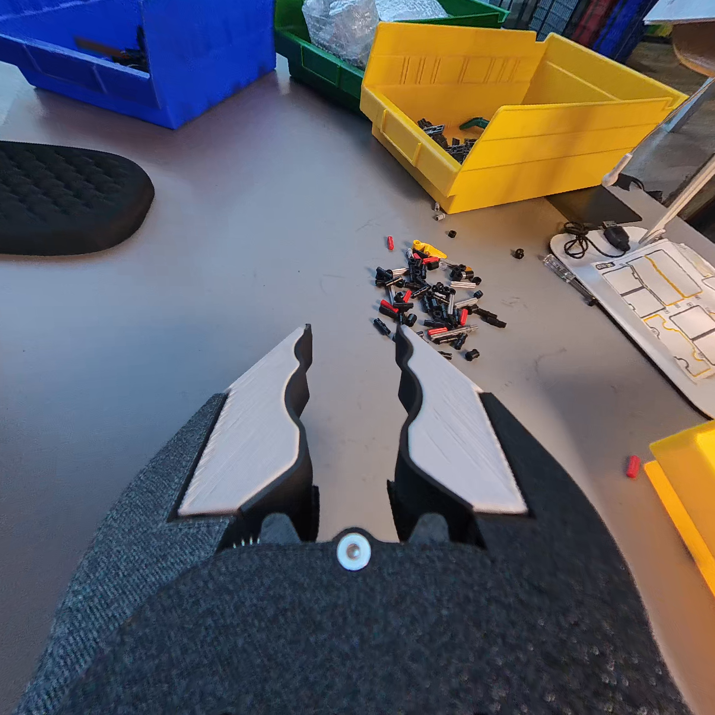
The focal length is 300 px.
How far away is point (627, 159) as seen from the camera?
0.23 metres

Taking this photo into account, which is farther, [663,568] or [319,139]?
[319,139]

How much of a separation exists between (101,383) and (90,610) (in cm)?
17.9

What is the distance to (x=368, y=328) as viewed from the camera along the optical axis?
0.766 feet

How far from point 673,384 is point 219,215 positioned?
41.7cm

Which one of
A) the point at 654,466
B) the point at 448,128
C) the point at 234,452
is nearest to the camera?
the point at 234,452

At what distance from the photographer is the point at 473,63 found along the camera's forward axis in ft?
1.30

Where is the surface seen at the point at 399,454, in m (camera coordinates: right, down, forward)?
(0.011, 0.025, 0.076)

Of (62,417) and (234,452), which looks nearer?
(234,452)

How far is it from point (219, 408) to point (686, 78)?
20.014ft

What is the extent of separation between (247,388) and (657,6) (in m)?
0.39

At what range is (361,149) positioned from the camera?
0.38 metres

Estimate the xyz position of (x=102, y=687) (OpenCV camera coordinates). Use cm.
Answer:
(-3.2, 4.2, 3.8)

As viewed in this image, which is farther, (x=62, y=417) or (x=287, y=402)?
(x=62, y=417)

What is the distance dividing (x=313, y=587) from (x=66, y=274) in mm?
290

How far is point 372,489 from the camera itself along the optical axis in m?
0.17

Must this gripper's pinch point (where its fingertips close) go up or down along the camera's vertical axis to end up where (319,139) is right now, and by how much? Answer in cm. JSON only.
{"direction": "up", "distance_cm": 26.3}

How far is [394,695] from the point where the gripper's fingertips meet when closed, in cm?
12.8

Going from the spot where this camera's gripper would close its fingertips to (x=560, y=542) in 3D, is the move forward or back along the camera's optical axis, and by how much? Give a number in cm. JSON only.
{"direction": "back", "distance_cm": 9.6}

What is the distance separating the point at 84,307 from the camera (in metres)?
0.21

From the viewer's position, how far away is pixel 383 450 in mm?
185

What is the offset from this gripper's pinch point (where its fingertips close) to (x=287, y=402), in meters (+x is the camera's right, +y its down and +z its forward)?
(-0.021, 0.028, -0.063)

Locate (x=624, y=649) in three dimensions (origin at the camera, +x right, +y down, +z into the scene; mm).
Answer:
(39, 43, 44)

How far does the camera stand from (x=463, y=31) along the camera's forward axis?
363 mm

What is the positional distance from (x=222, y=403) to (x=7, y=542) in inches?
5.93

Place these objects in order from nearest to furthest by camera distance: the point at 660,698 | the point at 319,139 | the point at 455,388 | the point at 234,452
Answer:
the point at 660,698 < the point at 234,452 < the point at 455,388 < the point at 319,139

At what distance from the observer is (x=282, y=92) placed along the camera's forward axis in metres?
0.44
